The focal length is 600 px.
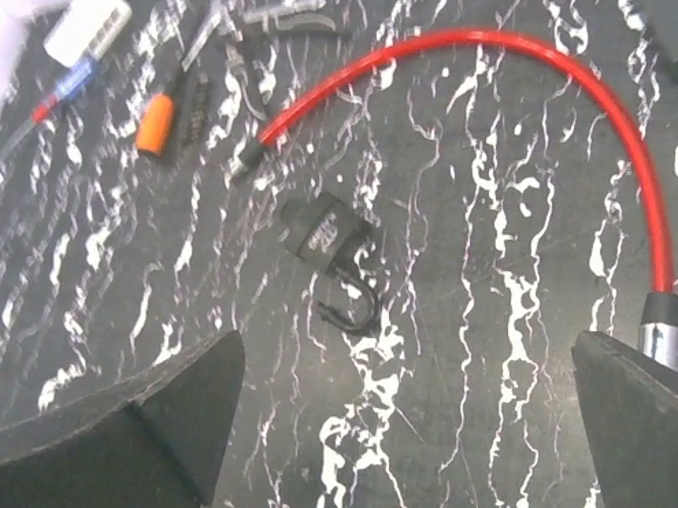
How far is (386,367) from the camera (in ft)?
1.42

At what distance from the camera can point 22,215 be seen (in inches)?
28.66

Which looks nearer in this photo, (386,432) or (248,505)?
(386,432)

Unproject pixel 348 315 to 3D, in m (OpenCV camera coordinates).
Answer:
(0.009, 0.048, 0.466)

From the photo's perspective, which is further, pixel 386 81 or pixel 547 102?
pixel 386 81

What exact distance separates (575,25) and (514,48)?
0.165 ft

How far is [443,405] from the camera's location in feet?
1.32

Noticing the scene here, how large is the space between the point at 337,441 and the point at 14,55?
753mm

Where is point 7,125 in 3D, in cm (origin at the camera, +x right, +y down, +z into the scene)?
(-41.6, -16.3, 81.2)

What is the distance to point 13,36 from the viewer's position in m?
0.90

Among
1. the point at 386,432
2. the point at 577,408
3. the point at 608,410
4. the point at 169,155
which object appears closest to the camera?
the point at 608,410

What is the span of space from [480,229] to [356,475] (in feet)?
0.65

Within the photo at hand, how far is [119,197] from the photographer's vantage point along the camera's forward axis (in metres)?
0.65

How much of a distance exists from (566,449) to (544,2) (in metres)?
0.35

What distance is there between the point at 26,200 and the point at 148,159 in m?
0.19

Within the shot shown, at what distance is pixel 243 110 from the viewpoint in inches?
23.79

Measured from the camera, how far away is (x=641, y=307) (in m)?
0.36

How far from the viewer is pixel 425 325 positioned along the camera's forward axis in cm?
42.9

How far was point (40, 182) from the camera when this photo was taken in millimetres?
732

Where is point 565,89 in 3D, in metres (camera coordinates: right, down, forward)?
(0.171, -0.125, 0.434)

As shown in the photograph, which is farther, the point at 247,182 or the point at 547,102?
the point at 247,182

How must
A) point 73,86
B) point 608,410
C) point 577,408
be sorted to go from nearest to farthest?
point 608,410, point 577,408, point 73,86

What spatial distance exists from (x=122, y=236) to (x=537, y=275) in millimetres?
423
